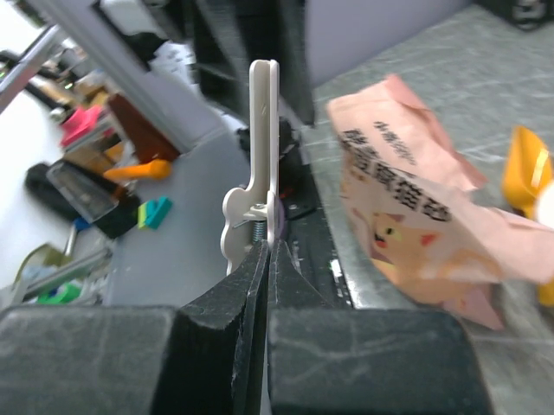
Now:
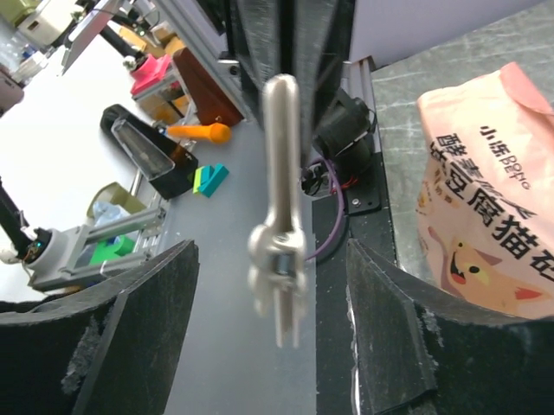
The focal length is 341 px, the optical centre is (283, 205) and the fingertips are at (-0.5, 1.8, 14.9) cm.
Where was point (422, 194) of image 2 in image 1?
[342, 181]
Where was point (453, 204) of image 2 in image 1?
[364, 181]
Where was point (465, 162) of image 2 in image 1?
[367, 148]
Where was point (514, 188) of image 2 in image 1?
[404, 165]
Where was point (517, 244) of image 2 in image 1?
[410, 198]
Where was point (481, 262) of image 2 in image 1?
[392, 222]
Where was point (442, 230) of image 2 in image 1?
[362, 207]
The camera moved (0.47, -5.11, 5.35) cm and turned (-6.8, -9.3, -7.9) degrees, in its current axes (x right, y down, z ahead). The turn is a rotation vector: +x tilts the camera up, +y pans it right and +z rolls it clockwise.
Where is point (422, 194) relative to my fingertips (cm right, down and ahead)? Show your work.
Same point in image 1: (342, 181)
Lens distortion: small
Without the rotation = (342, 181) rotated by (6.8, 9.3, 7.9) degrees = (408, 151)
Disparity in y = 151 - 194 = -43 px
Pixels from centre = 151 - 205 = -54 px
Depth = (focal length × move down - pixels from centre × move ahead) / disparity = (341 × (-5.11) - (-54) × 5.35) / (-43) = (-1742.51 - (-288.9)) / (-43) = -1453.61 / (-43) = 33.8 cm
Right of the camera ≈ 13.9 cm
Down from the camera ≈ -1.1 cm
Offset = (right, down, depth) - fingertips = (13.9, -1.1, 33.8) - (-0.5, 1.8, 14.9) = (14.4, -2.9, 18.9) cm
Would closing now pinch that exact spot? no
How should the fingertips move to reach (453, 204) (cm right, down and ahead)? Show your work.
Same point in image 1: (364, 181)
Lens distortion: small
Without the rotation = (364, 181) rotated by (6.8, 9.3, 7.9) degrees = (433, 154)
Disparity in y = 154 - 204 = -50 px
Pixels from centre = 154 - 205 = -51 px
Depth = (focal length × move down - pixels from centre × move ahead) / disparity = (341 × (-5.11) - (-51) × 5.35) / (-50) = (-1742.51 - (-272.85)) / (-50) = -1469.66 / (-50) = 29.4 cm
Right of the camera = (x - centre x) × depth / focal length = (453 - 283) × 29.4 / 341 = 14.7 cm
Down from the camera = (y - centre y) × depth / focal length = (204 - 205) × 29.4 / 341 = -0.1 cm
Offset = (right, down, depth) - fingertips = (14.7, -0.1, 29.4) - (-0.5, 1.8, 14.9) = (15.2, -1.9, 14.5) cm
Would closing now pinch that exact spot? no
